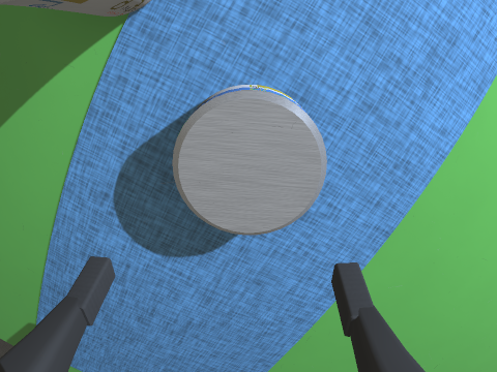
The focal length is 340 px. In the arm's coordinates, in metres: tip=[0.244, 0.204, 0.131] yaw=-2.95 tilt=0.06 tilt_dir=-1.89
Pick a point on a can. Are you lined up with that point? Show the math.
Can: pixel (250, 160)
Spot straight below the gripper: (232, 159)
Gap right in the picture ≈ 0.009 m
Gap up in the picture ≈ -0.001 m
Picture right, in the arm's axes = (cos(yaw), sin(yaw)) = (cos(-2.95), sin(-2.95)) = (-0.982, -0.190)
Picture up, in the arm's axes = (-sin(yaw), cos(yaw)) = (0.190, -0.982)
Move = gap right × picture right + gap up × picture up = 0.009 × (-0.982, -0.190) + (-0.001) × (0.190, -0.982) = (-0.009, -0.001) m
New position = tip + move = (0.244, 0.204) + (-0.009, -0.001) = (0.235, 0.203) m
Distance to move = √((-0.009)² + (-0.001)²) = 0.009 m
Lined up (within 0.02 m)? 0.009 < 0.02, so yes
